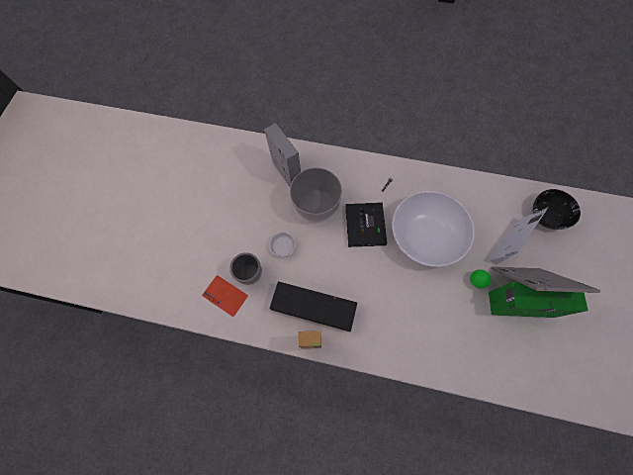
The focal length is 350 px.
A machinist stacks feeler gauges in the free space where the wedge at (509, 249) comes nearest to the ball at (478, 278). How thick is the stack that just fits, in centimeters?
3.9
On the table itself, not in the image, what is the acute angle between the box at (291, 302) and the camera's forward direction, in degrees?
71
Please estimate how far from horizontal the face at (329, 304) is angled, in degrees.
0
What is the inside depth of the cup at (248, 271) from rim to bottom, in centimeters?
5.1
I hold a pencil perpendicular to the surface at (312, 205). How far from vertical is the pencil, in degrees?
0
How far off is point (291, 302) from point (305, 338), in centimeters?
10.6
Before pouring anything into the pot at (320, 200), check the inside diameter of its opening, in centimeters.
10.8
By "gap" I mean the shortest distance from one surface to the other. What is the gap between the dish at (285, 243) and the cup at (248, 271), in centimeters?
3.6
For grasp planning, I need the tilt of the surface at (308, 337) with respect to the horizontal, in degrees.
0
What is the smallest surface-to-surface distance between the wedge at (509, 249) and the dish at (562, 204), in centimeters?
1.3
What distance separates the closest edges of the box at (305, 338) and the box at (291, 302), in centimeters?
2.1
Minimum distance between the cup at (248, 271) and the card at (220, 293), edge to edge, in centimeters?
1.6
